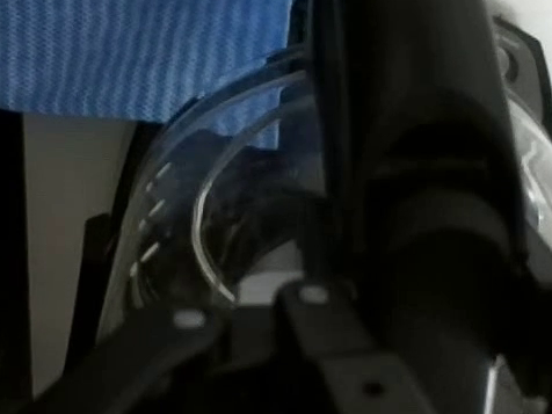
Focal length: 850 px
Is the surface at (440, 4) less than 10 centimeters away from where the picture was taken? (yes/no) No
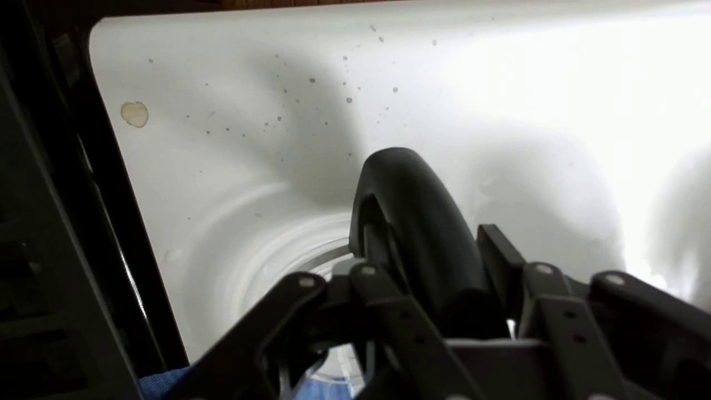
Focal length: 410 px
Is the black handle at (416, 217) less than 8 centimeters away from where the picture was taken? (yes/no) No
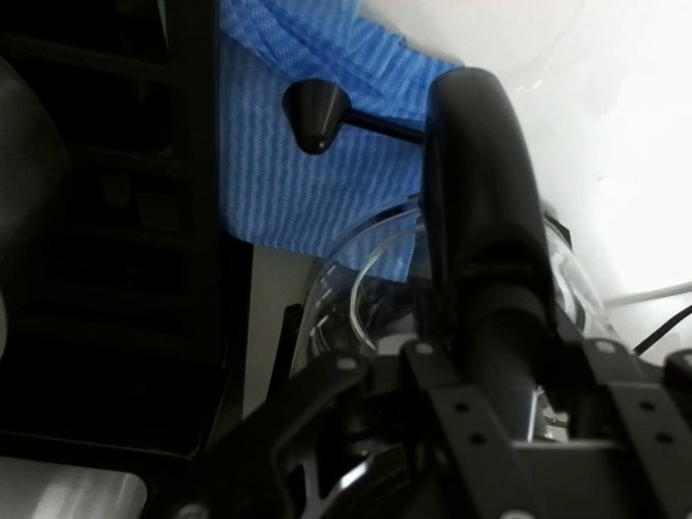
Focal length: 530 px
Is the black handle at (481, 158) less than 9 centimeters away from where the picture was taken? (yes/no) No
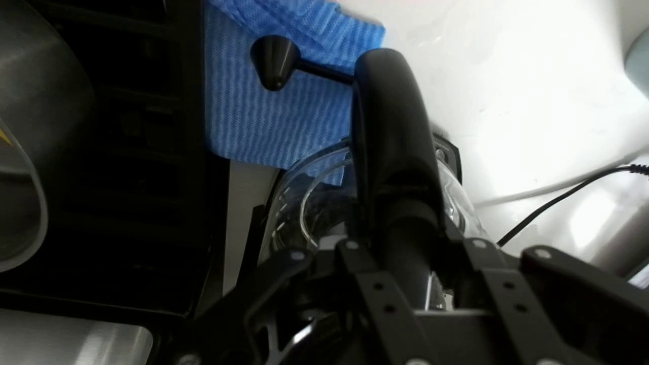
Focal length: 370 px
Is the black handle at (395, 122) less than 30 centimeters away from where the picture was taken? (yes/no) Yes
